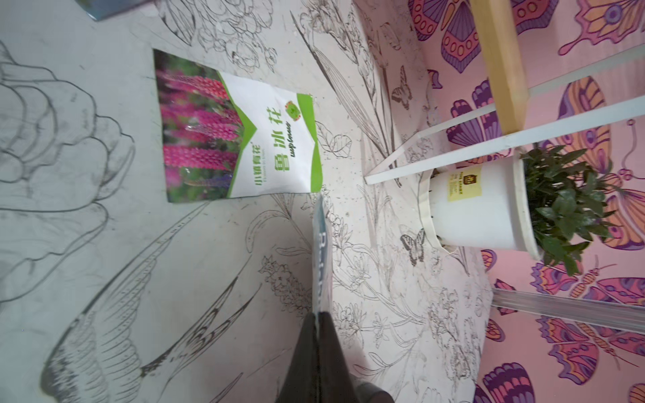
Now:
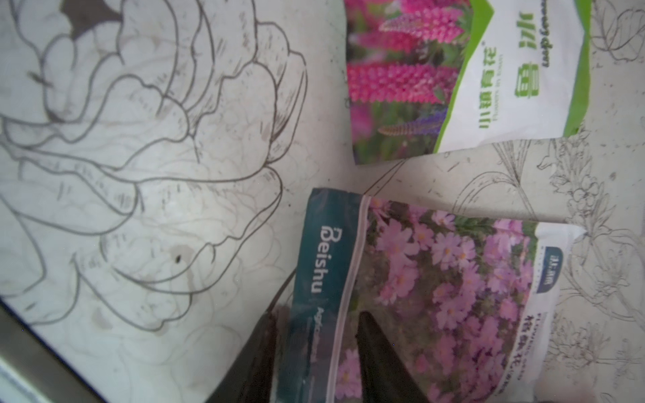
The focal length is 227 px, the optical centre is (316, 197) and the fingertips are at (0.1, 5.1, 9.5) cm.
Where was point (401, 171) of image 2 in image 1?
[206, 208]
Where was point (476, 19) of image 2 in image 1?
[246, 131]
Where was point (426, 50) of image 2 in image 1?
[215, 143]
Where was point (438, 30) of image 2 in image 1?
[222, 134]
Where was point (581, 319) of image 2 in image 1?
[345, 301]
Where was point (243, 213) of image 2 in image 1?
[67, 235]
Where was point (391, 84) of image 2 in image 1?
[193, 158]
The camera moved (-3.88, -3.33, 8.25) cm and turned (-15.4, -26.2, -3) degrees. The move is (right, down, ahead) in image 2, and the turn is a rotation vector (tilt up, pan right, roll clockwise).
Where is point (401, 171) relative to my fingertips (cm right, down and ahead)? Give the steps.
In image 1: (206, 208)
Lens distortion: small
Corrected for the turn = (206, 208) rotated by (15.4, 26.2, 3) degrees = (318, 144)
Parallax in x = 318 - 401 = -83 px
Pixels from centre = 318 - 316 = 2 px
Depth = (focal length × move right - pixels from centre × move ahead) / parallax = (227 × (-3.88) - 2 × 8.25) / (-83) = (-880.76 - 16.5) / (-83) = -897.26 / (-83) = 10.8 cm
Right of the camera = (x - centre x) × depth / focal length = (401 - 316) × 10.8 / 227 = 4.0 cm
Down from the camera = (y - centre y) × depth / focal length = (171 - 197) × 10.8 / 227 = -1.2 cm
Offset = (right, down, depth) - fingertips = (4.0, -1.2, 10.8) - (0.1, 5.1, 9.5) = (3.9, -6.3, 1.3) cm
Between the fingers? no
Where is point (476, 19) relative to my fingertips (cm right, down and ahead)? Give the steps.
In image 1: (246, 131)
Lens distortion: small
Corrected for the turn = (246, 131) rotated by (15.4, 26.2, 3) degrees = (356, 59)
Parallax in x = 356 - 476 = -120 px
Pixels from centre = 356 - 316 = 40 px
Depth = (focal length × move right - pixels from centre × move ahead) / parallax = (227 × (-3.88) - 40 × 8.25) / (-120) = (-880.76 - 330) / (-120) = -1210.76 / (-120) = 10.1 cm
Right of the camera ≈ 7.1 cm
Down from the camera ≈ -7.4 cm
Offset = (right, down, depth) - fingertips = (7.1, -7.4, 10.1) - (0.1, 5.1, 9.5) = (7.0, -12.5, 0.6) cm
Between the fingers? no
